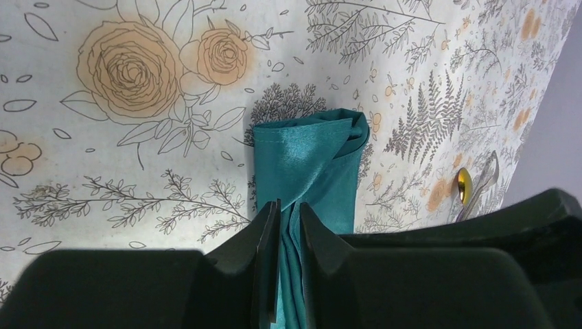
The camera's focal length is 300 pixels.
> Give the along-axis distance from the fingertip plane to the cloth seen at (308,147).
0.037m
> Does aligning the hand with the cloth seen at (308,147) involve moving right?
yes
